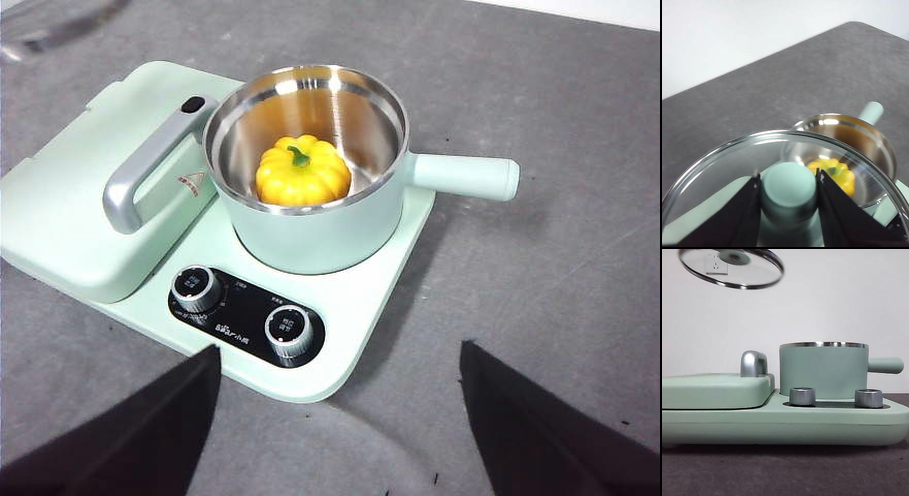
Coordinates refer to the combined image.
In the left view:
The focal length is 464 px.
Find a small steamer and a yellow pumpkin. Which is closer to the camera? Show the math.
Small steamer: pixel (309, 226), depth ≈ 32.4 cm
Yellow pumpkin: pixel (302, 170), depth ≈ 37.6 cm
Compare the depths: 32.4 < 37.6
Closer: small steamer
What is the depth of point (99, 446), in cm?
7.6
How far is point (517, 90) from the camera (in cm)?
57.3
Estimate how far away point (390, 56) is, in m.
0.633
